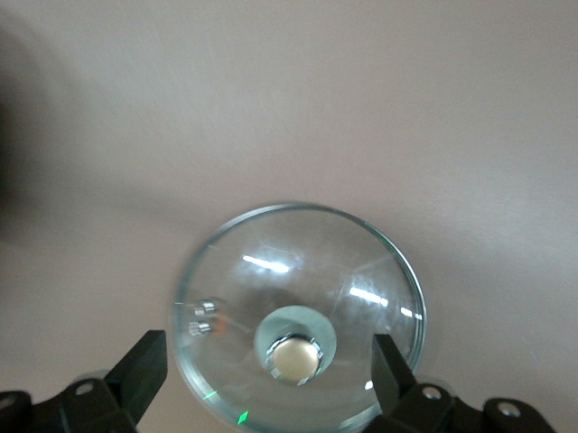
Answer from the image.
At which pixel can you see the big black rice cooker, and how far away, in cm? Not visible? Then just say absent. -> absent
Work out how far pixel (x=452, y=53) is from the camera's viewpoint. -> 30.0 centimeters
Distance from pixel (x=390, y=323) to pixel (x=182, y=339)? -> 20.4 centimeters
